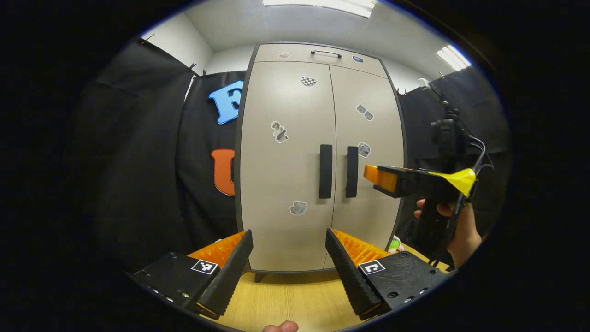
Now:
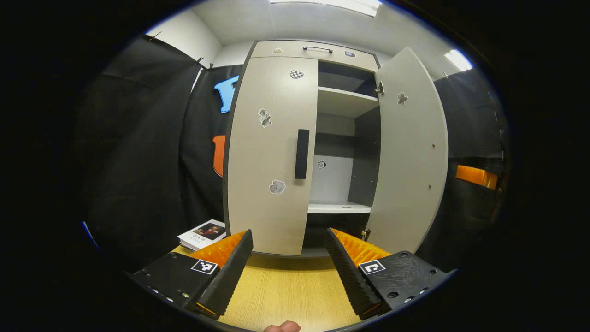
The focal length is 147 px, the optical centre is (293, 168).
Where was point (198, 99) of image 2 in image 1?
[192, 109]
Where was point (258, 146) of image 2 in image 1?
[274, 164]
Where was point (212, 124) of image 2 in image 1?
[209, 137]
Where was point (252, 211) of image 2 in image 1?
[271, 234]
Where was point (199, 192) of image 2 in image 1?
[201, 210]
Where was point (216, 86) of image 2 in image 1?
[211, 95]
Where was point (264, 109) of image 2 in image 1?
[278, 122]
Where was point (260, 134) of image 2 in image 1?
[275, 150]
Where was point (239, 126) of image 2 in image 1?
[250, 140]
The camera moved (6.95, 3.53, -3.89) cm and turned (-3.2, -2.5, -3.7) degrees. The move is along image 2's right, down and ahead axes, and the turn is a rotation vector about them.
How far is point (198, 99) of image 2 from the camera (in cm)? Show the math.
Match in image 1: (192, 109)
Lens distortion: too large to triangulate
Estimated depth ≈ 74.9 cm
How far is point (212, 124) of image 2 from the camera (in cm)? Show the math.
Match in image 1: (209, 137)
Lens distortion: too large to triangulate
Estimated depth ≈ 79.5 cm
